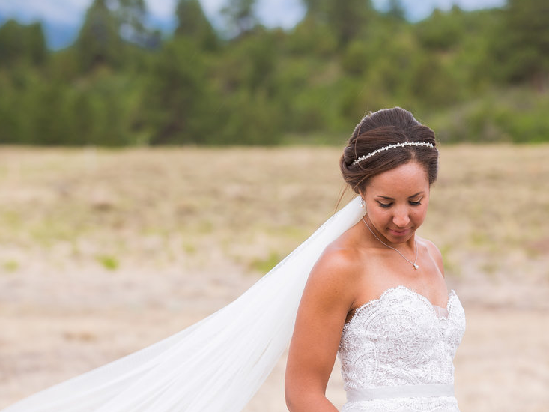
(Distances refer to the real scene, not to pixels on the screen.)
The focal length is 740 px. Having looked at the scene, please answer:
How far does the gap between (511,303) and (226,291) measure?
4.59m

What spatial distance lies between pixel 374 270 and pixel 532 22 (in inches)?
1759

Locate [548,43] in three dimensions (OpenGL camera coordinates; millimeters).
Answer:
(16255, 9662, -43159)

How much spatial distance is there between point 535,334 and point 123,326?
5.27 meters

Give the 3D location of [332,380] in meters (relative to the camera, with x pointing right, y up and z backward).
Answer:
(0.57, -1.71, -7.24)

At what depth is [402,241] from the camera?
2.36 metres

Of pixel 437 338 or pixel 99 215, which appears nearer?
pixel 437 338

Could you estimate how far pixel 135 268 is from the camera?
1410cm

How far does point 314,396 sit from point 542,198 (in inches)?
711

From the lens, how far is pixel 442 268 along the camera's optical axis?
2820mm

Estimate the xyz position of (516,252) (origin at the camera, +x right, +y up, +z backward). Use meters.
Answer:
(4.84, -0.94, -14.63)

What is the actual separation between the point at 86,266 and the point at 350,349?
40.3 ft

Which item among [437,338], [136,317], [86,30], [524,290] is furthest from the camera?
[86,30]

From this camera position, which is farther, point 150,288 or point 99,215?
point 99,215

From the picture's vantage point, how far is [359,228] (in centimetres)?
243

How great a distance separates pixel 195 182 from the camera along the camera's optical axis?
22858 mm

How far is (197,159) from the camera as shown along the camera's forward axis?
27.6m

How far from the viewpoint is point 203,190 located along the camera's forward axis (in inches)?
848

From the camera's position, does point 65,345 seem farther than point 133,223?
No

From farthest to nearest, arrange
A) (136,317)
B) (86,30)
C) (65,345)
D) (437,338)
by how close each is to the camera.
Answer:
(86,30), (136,317), (65,345), (437,338)

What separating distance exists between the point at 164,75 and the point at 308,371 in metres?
49.9

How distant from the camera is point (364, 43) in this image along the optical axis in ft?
223

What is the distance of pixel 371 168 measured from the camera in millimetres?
2306
